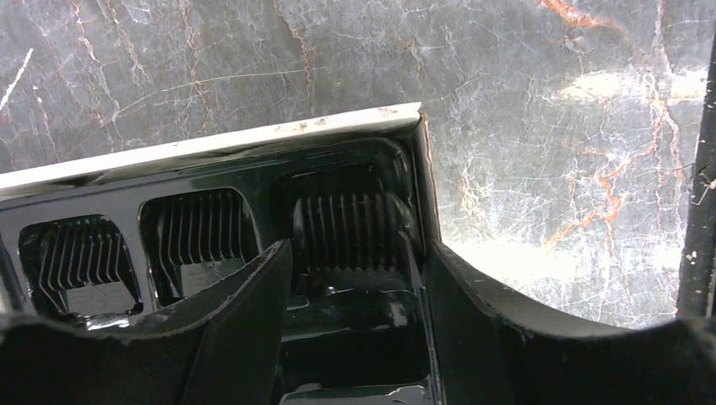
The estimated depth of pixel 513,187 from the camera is 20.3 cm.
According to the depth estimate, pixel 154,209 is 16.1 cm from the camera.
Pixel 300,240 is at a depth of 16.0 cm.
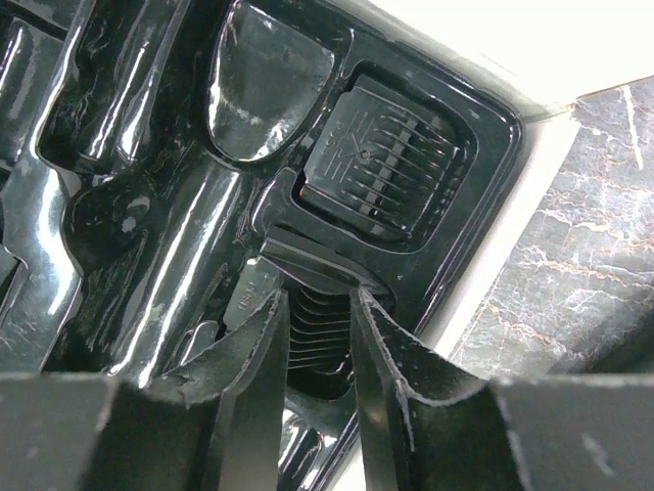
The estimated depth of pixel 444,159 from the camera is 15.0 cm.
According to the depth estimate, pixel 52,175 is 14.5 cm from the camera.
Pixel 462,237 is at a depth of 14.9 cm.
